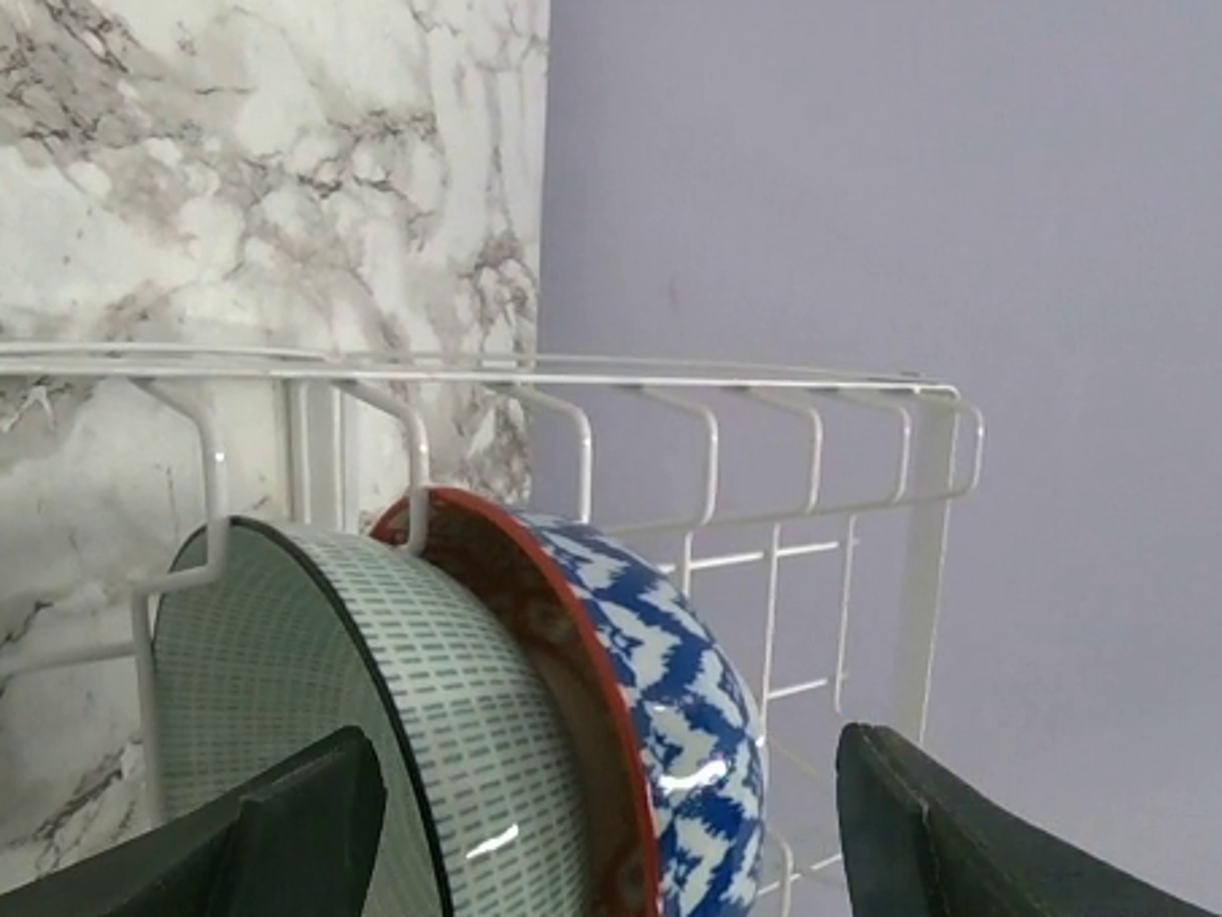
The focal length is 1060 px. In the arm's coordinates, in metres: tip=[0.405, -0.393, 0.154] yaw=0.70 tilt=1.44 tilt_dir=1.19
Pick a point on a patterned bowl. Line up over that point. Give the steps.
Patterned bowl: at (656, 707)
Where the gripper would land: (511, 740)
Offset right in the picture ≈ 0.012 m
Offset up in the picture ≈ 0.000 m
Picture right, in the arm's axes = (cos(yaw), sin(yaw)) = (cos(0.70), sin(0.70)) = (0.765, 0.644)
Picture up, in the arm's axes = (-sin(yaw), cos(yaw)) = (-0.644, 0.765)
Move = offset right × picture right + offset up × picture up = 0.012 × (0.765, 0.644) + 0.000 × (-0.644, 0.765) = (0.009, 0.008) m
Target = tip + move = (0.405, -0.393) + (0.009, 0.008) = (0.414, -0.385) m
Length of the move = √(0.009² + 0.008²) = 0.012 m
Lined up before moving (within 0.02 m)? 0.012 < 0.02, so yes
